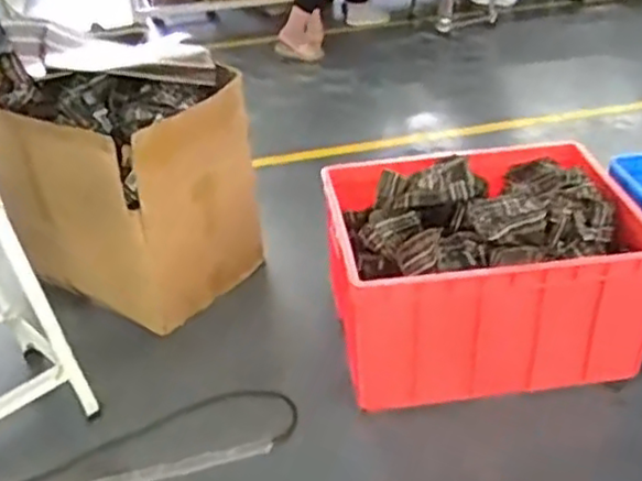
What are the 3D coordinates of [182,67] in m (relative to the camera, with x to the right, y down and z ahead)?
(-0.339, -0.423, 1.864)

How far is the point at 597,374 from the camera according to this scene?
177.0 cm

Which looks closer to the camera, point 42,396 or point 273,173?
point 42,396

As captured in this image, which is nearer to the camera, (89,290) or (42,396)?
(42,396)

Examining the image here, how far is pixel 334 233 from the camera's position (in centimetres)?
175.4

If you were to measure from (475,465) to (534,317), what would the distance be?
43.4cm

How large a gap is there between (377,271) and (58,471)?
857mm

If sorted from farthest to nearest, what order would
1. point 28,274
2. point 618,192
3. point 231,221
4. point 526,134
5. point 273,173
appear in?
point 526,134 > point 273,173 > point 231,221 > point 618,192 > point 28,274

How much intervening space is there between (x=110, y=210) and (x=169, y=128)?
0.26 meters

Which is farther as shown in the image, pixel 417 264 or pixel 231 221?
pixel 231 221

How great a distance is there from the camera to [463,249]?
1668 mm

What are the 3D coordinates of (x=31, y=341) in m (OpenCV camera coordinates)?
(-0.712, 0.249, 1.867)

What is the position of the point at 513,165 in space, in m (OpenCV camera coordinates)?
(0.496, -0.192, 1.949)

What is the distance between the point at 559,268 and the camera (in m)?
1.56

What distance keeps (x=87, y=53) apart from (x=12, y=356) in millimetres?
847

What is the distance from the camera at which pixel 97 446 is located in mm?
1782

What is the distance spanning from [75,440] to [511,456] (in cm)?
103.5

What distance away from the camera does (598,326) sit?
5.546 ft

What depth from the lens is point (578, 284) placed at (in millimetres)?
1596

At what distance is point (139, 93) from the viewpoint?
1.90m

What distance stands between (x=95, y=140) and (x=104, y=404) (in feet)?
2.05

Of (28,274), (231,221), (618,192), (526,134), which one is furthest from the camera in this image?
(526,134)

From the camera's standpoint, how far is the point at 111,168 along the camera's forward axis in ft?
5.64
